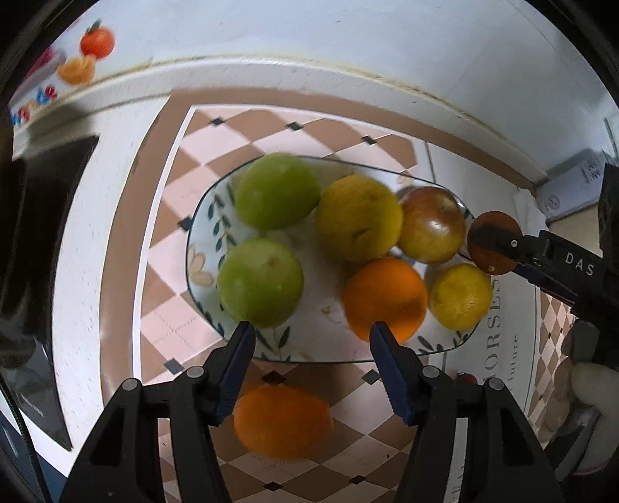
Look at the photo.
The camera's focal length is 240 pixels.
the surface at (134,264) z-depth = 0.162 meters.
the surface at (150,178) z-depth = 0.178 meters.
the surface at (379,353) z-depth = 0.095 meters.
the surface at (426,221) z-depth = 0.152 meters.
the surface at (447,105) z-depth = 0.221 meters.
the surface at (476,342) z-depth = 0.207 meters.
